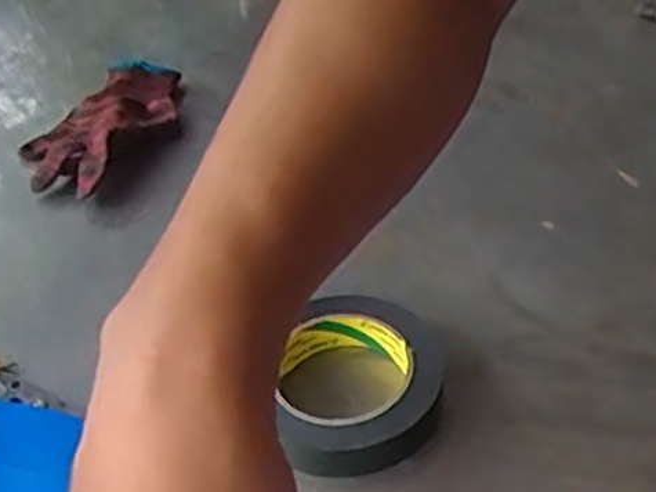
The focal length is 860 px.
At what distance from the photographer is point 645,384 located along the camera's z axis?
1.604 ft

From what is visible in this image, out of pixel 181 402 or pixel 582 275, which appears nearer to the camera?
pixel 181 402

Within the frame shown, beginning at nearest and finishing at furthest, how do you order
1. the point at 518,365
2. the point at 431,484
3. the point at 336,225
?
1. the point at 336,225
2. the point at 431,484
3. the point at 518,365

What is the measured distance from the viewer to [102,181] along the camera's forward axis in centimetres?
67.2

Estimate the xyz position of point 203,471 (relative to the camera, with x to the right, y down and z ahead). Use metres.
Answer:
(-0.035, 0.064, 0.244)

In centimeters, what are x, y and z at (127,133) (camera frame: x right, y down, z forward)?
(-16.5, -9.3, 71.1)

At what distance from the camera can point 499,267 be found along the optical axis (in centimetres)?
57.2

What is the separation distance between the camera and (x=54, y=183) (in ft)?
2.242

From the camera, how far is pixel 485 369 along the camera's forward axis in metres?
0.502

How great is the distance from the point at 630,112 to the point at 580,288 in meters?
0.215

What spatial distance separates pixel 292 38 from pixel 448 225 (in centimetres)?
28.6

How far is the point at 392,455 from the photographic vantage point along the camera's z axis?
1.526 feet

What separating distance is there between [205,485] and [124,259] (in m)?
0.403

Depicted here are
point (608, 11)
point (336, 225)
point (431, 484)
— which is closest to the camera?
point (336, 225)

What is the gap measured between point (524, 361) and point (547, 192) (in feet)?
0.563

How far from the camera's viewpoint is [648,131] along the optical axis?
67.5 centimetres

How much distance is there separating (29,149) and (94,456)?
523mm

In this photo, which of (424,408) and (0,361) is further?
(0,361)

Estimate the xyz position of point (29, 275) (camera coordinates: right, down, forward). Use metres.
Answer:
(-0.209, 0.021, 0.603)

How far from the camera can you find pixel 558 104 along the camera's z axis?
2.343 ft

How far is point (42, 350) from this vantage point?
0.555 m

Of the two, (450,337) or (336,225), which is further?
(450,337)

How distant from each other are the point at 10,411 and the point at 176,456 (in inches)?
11.76
